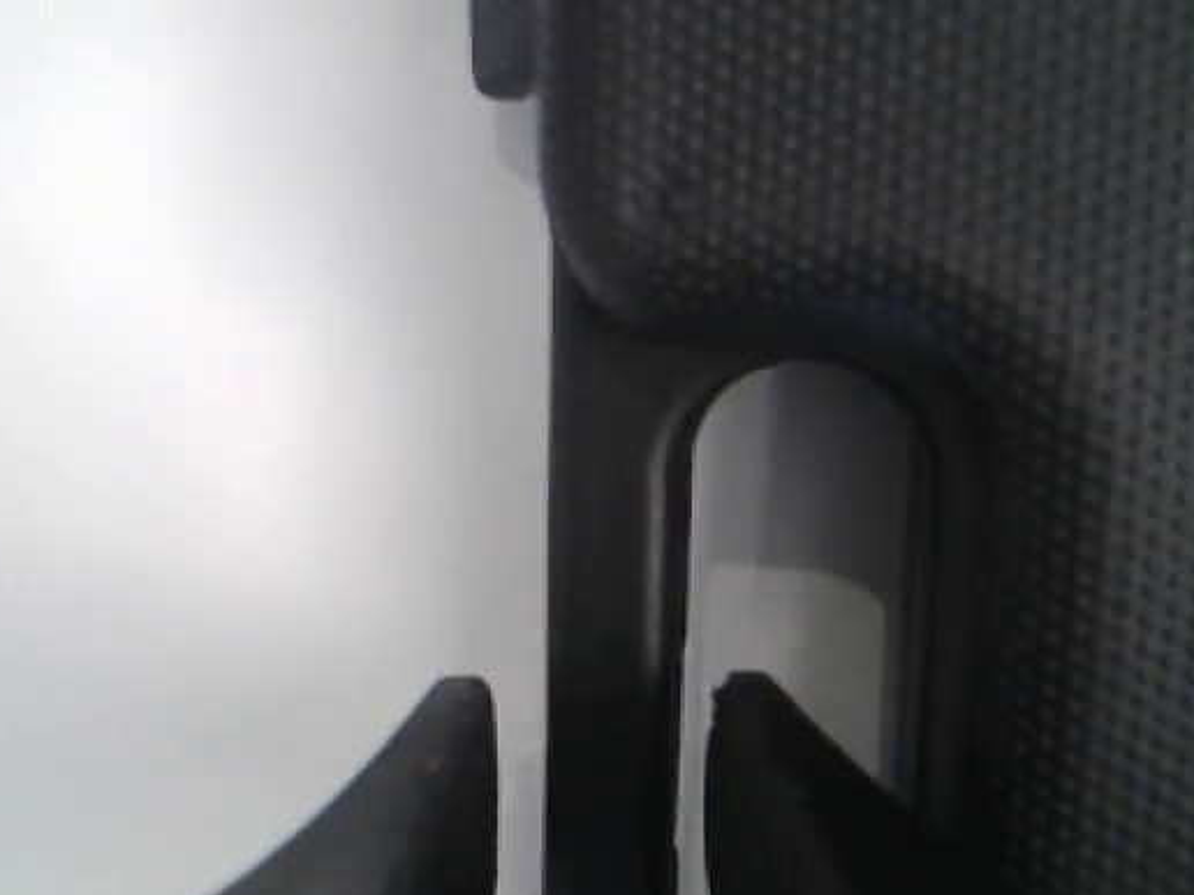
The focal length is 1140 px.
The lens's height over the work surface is 15.9 centimeters.
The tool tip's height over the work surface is 4.6 centimeters.
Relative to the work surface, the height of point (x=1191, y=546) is 6.8 centimeters.
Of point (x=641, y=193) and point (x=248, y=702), point (x=641, y=193) is higher.
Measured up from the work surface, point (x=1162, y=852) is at 6.8 centimeters.
